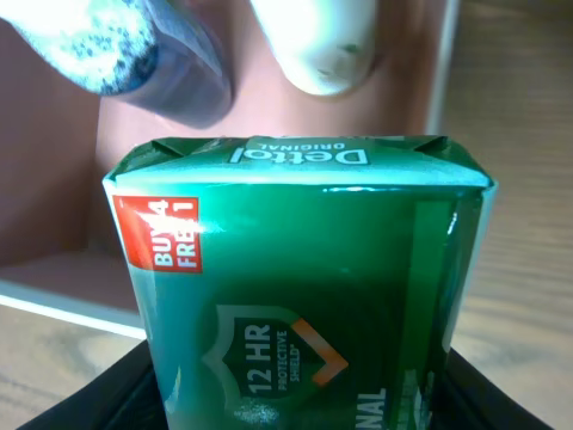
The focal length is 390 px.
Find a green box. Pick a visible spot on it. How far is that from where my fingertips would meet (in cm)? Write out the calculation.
Where the fingertips would meet: at (294, 355), depth ≈ 9.5 cm
Green box: at (300, 239), depth ≈ 5.4 cm
Forward = object depth − fingertip depth = 5.4 − 9.5 = -4.1 cm
Right of the fingertips ≈ 0.1 cm
Down from the fingertips ≈ -3.1 cm
Total distance = √(forward² + right² + down²) = √((-4.1)² + 0.1² + (-3.1)²) = 5.1 cm
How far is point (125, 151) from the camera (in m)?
0.243
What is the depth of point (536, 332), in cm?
21.4
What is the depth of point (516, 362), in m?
0.216
